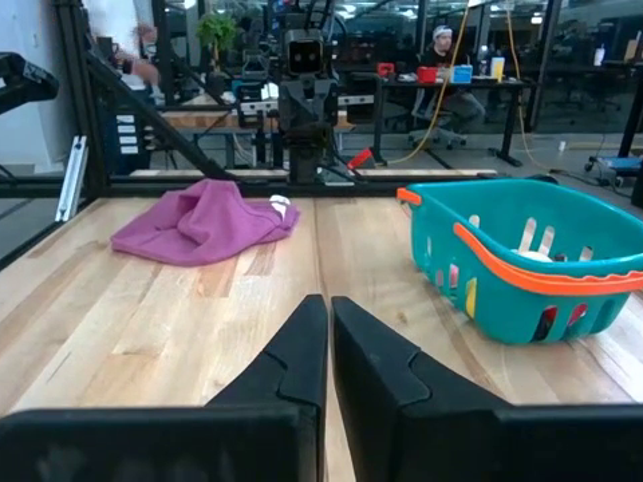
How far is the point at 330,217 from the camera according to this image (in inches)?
26.32

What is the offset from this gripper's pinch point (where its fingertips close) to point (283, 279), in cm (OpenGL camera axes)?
(-4.8, -2.5, -38.0)

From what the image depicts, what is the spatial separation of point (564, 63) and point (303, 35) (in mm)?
4875

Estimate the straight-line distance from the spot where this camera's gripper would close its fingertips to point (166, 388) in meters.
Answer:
0.263

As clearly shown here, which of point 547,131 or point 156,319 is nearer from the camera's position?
point 156,319

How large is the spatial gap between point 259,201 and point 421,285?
340mm

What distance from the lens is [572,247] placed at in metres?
0.446

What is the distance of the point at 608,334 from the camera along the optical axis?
40.9 centimetres

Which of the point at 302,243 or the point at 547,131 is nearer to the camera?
the point at 302,243

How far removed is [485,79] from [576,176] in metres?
1.260

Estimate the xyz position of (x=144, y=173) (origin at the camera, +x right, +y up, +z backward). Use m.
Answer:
(-0.345, 0.131, -0.823)

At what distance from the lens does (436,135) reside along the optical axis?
5077mm

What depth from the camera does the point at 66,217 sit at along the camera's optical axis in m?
0.643

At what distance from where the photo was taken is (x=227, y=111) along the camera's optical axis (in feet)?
5.881

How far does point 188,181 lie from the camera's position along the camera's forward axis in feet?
2.571

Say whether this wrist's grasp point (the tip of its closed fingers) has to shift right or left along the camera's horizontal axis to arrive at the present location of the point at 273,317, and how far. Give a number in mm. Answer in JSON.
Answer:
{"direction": "left", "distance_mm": 51}

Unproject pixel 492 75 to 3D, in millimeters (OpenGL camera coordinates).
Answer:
(1696, 1653, -4409)

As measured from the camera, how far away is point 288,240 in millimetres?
589

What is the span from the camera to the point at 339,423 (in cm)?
30.2

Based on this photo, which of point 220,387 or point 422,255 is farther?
point 422,255

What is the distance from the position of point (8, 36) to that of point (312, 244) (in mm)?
3341

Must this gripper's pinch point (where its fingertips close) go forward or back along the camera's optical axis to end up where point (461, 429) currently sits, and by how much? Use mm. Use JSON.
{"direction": "back", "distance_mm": 68}

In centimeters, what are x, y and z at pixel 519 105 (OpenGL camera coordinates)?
(207.1, 143.3, -466.7)

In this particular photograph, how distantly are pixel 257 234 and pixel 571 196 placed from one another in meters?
0.358

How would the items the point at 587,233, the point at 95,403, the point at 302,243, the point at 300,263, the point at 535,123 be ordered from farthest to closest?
the point at 535,123
the point at 302,243
the point at 300,263
the point at 587,233
the point at 95,403

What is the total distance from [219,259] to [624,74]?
5.026 m

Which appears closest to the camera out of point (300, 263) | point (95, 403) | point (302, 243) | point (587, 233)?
point (95, 403)
